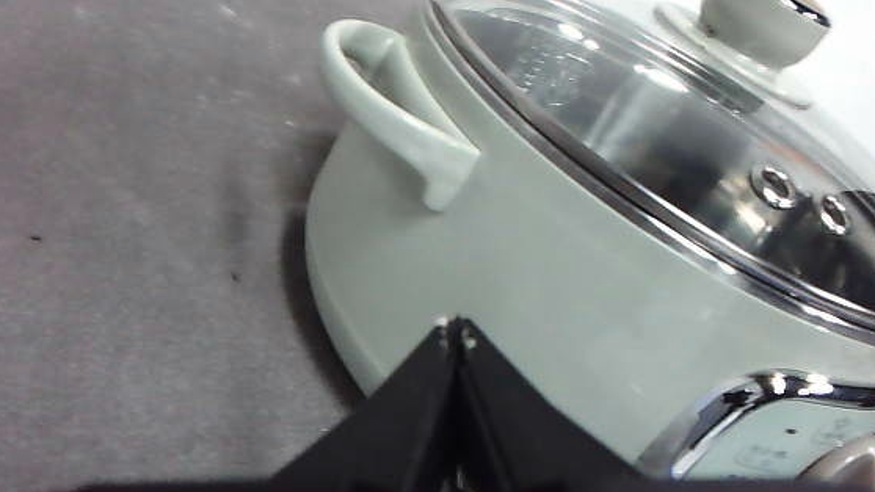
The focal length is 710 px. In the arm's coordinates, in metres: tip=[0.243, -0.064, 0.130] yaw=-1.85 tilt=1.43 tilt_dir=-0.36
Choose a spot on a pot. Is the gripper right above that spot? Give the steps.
Pot: pixel (570, 295)
Where the gripper would land: below the image
Offset right in the image ≈ 0.043 m
Offset up in the image ≈ 0.056 m
Image right, in the arm's axes = (cos(yaw), sin(yaw)) = (cos(-1.85), sin(-1.85)) = (-0.276, -0.961)
Image up, in the arm's axes = (-sin(yaw), cos(yaw)) = (0.961, -0.276)
Move = offset right × image right + offset up × image up = 0.043 × (-0.276, -0.961) + 0.056 × (0.961, -0.276) = (0.042, -0.057) m
Goal = tip + move = (0.243, -0.064) + (0.042, -0.057) = (0.285, -0.121) m
Length of the move = √(0.042² + (-0.057)²) = 0.071 m
Lined up (within 0.02 m)? 0.071 ≥ 0.02, so no
